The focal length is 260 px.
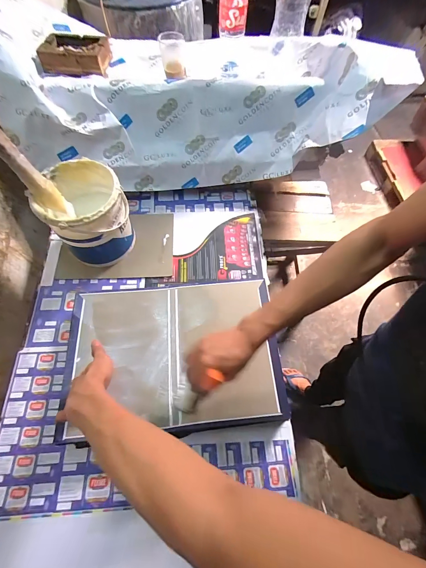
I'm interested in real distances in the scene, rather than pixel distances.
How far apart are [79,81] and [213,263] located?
56.3cm

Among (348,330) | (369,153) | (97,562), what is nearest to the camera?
(97,562)

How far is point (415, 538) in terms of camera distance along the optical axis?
1088 mm

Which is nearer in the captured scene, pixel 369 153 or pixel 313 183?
pixel 313 183

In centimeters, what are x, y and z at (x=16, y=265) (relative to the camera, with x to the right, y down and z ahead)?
(-55.0, -5.1, 73.5)

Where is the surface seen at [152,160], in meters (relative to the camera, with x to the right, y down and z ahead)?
(-0.167, -0.340, 0.721)

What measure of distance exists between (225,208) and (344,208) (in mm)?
1410

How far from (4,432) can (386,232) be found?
2.504 ft

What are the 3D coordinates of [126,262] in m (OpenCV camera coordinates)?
(-0.232, -0.058, 0.700)

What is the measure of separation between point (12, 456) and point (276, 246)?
88.1 cm

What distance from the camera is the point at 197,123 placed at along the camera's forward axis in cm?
70.1

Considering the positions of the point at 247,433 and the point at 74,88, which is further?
the point at 74,88

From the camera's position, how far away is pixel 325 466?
3.960 ft

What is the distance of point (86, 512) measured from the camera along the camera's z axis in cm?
47.9

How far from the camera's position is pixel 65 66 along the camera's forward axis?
691mm

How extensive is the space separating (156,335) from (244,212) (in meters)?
0.458

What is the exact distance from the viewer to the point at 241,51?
745 millimetres

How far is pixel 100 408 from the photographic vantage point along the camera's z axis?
31.4cm

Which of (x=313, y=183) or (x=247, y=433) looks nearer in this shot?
(x=247, y=433)

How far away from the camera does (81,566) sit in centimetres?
43.5

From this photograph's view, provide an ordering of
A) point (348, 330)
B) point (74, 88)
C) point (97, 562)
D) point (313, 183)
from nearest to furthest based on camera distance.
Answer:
point (97, 562) → point (74, 88) → point (313, 183) → point (348, 330)

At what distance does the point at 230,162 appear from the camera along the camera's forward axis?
0.741 meters

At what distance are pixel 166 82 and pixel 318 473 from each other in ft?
5.169
